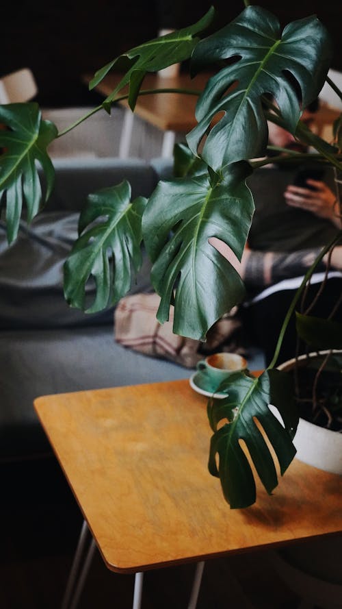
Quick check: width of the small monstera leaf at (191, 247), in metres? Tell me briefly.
Around 0.18m across.
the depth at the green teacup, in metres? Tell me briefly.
It's roughly 3.00m from the lens.
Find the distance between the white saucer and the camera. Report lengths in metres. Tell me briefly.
The white saucer sits about 2.94m away.
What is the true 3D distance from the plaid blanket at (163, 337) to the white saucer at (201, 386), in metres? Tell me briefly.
Around 0.72m, point to point.
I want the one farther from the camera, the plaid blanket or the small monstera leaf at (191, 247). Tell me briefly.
That would be the plaid blanket.
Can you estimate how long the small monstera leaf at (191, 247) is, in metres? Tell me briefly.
close to 0.30m
